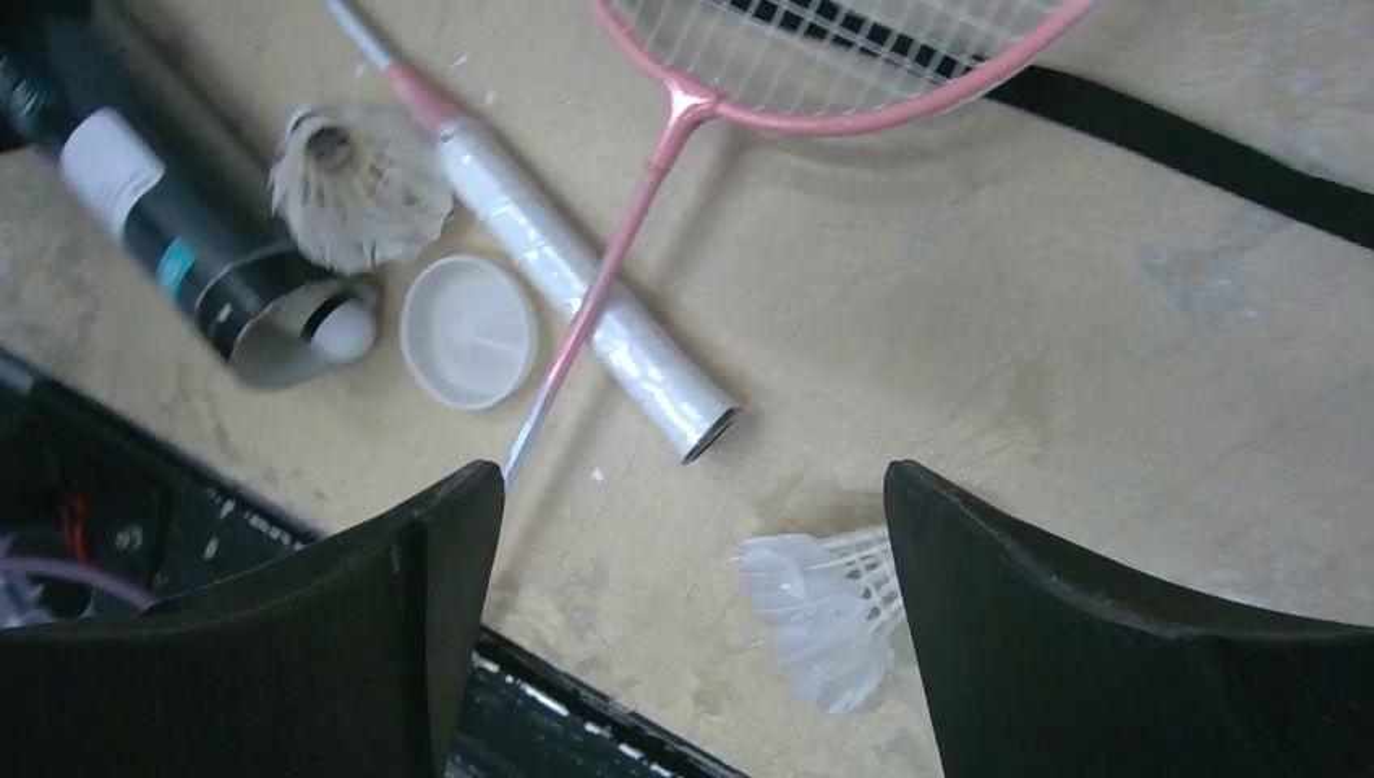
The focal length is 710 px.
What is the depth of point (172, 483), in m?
0.393
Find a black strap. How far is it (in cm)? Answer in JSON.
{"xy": [1057, 96], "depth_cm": 21.6}
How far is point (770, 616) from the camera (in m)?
0.277
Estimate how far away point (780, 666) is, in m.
0.286
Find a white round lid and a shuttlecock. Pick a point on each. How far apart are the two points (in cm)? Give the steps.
White round lid: pixel (470, 331), depth ≈ 30.8 cm
Shuttlecock: pixel (360, 187), depth ≈ 31.2 cm
Offset across the image ≈ 8.3 cm
Depth offset = 31.2 − 30.8 = 0.4 cm
Straight-line distance = √(offset across the image² + depth offset²) = √(8.3² + 0.4²) = 8.3 cm
